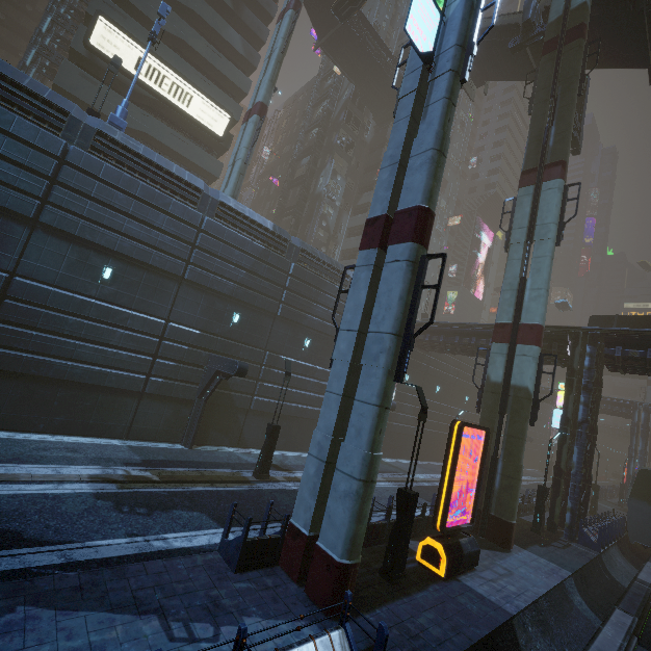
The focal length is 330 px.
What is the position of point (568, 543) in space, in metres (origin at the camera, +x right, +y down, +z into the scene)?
(13.07, 11.71, 17.84)

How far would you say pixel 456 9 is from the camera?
10359mm

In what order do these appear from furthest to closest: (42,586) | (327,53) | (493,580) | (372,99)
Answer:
(372,99) > (327,53) > (493,580) > (42,586)

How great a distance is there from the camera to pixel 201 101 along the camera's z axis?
92.0ft

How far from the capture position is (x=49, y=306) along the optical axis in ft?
45.4

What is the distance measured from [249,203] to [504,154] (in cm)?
4753

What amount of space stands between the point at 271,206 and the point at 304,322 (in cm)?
2882

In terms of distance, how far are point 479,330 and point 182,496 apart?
2227cm

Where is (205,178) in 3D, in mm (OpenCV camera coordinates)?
(-10984, -13493, 30513)

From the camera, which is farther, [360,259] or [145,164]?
[145,164]

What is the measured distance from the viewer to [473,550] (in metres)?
11.6

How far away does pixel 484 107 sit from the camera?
66.6m

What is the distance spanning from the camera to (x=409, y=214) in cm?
914

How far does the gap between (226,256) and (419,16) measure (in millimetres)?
13300

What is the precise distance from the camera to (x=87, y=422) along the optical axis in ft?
49.3

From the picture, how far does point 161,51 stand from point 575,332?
121ft

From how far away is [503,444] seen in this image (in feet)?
50.7

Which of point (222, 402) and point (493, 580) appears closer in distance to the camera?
point (493, 580)

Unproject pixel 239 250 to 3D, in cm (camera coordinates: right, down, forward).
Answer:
(-497, -438, 1933)

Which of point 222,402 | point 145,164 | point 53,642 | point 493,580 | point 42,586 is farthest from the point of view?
point 222,402

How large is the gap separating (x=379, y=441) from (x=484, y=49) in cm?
3418

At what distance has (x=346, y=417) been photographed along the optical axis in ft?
30.2

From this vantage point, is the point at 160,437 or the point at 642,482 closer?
the point at 160,437
